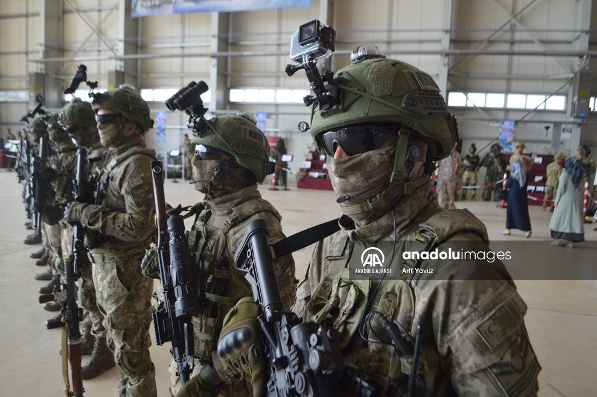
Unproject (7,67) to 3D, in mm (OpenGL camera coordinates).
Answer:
(-17025, 7668, -23488)

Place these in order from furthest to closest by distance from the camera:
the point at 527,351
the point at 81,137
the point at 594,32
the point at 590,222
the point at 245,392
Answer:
the point at 594,32, the point at 590,222, the point at 81,137, the point at 245,392, the point at 527,351

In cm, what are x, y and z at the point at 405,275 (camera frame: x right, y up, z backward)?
(33, -24, -122)

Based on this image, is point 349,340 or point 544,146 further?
point 544,146

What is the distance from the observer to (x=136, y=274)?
123 inches

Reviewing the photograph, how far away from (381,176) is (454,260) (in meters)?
0.37

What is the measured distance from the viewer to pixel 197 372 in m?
2.34

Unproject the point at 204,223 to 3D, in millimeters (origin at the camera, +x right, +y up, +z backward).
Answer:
(-596, -161, -2532)

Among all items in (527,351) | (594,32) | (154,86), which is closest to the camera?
(527,351)

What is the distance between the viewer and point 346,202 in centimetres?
140

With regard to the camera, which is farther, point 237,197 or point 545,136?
point 545,136

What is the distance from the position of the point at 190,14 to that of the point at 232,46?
258 cm

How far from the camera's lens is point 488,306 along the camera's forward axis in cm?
105

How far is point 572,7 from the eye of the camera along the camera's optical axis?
14793 mm

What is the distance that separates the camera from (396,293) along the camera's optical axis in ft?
3.98

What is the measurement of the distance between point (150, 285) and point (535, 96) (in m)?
16.6

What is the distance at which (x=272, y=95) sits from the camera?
18177 mm

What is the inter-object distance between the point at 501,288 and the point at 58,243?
5.12 metres

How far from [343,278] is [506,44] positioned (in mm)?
17373

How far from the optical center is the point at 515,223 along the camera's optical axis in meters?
8.18

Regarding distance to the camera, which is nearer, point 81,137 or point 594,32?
point 81,137

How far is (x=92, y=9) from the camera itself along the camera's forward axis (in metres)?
20.6

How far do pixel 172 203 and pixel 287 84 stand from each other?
9542 millimetres
